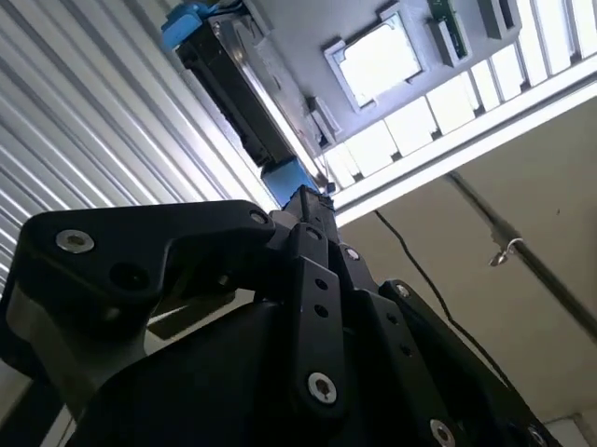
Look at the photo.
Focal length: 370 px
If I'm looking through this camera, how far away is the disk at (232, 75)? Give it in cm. 15 cm.
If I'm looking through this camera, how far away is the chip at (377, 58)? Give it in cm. 27 cm.
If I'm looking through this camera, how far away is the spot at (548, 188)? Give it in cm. 123 cm.
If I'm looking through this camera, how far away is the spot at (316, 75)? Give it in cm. 29 cm.
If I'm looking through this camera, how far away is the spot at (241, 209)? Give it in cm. 11 cm.
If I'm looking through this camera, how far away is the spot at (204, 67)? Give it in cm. 15 cm.
